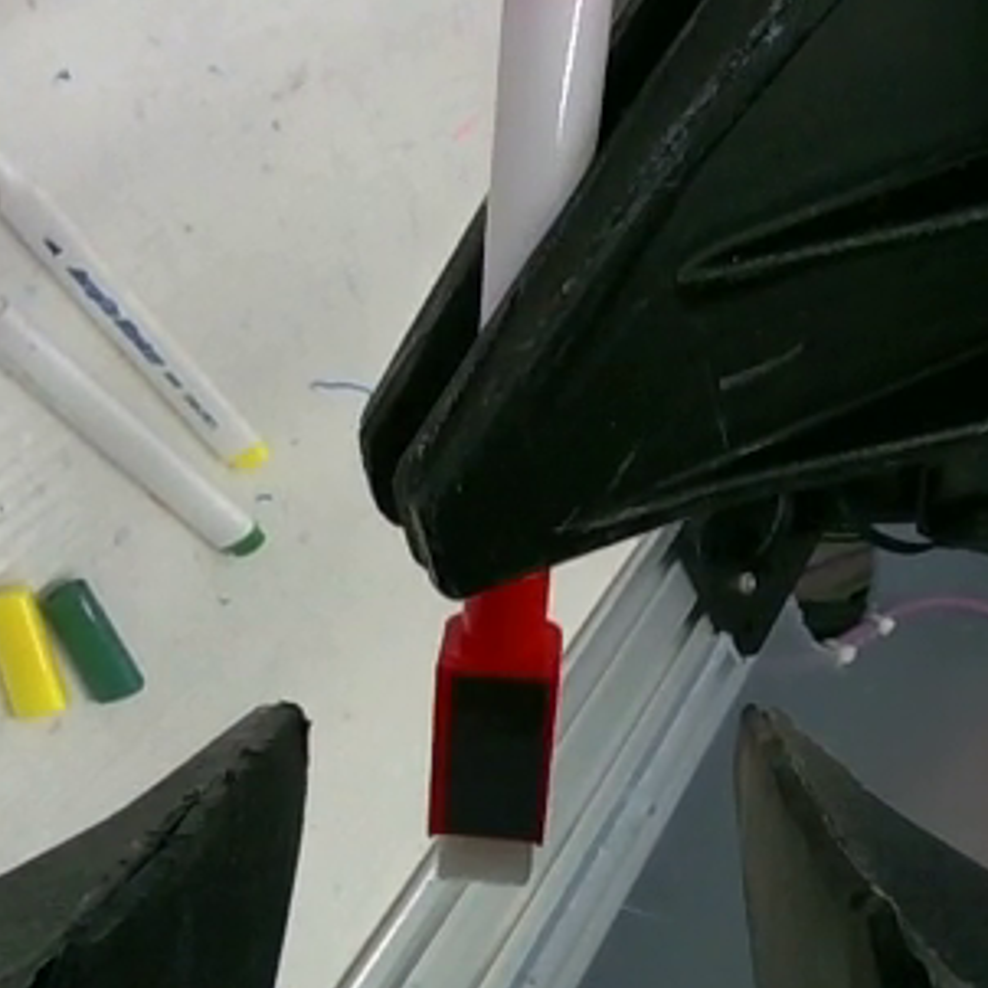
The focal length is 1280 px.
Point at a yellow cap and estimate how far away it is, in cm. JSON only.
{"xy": [21, 652], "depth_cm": 29.8}
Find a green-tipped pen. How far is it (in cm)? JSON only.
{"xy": [86, 400], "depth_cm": 31.3}
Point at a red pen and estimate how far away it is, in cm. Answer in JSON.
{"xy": [554, 70], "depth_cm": 11.0}
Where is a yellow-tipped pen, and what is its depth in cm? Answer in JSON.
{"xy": [109, 299], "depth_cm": 31.9}
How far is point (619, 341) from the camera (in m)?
0.114
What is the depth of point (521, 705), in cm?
13.1
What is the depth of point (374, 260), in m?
0.400
